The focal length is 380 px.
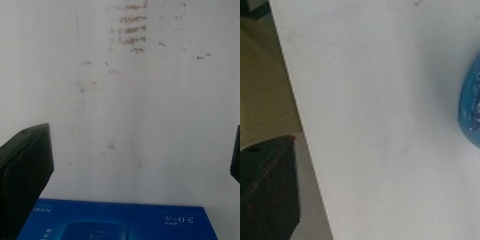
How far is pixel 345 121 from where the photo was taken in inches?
13.62

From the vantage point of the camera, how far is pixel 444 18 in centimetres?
32.4

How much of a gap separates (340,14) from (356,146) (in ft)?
0.377

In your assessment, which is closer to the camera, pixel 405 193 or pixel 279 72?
pixel 405 193

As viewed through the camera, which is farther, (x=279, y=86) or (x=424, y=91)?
(x=279, y=86)

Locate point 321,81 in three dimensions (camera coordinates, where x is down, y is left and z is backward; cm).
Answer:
(-3.3, 3.2, -34.2)

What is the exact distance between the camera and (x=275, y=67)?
47.3 centimetres

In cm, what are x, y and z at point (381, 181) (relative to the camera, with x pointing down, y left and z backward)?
(5.7, -2.0, -35.2)

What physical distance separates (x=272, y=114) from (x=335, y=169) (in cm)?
15.7

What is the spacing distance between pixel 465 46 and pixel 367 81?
3.59 inches

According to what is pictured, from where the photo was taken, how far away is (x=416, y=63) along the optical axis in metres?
0.332

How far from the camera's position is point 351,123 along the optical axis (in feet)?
1.135

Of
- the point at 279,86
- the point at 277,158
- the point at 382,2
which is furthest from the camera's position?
the point at 279,86

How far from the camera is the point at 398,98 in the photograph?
1.112ft

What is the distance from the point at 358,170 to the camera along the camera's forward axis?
0.352m

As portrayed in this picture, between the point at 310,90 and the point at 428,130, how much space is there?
0.360 ft

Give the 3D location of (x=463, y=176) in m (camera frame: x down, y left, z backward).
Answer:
(0.052, -0.097, -0.345)

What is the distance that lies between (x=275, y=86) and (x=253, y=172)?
40.0 centimetres

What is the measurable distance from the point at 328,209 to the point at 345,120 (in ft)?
0.283

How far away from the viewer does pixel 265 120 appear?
478 millimetres

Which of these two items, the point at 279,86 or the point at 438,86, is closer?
the point at 438,86

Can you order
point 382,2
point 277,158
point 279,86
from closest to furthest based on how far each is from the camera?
point 277,158 < point 382,2 < point 279,86

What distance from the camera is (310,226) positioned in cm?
111.0
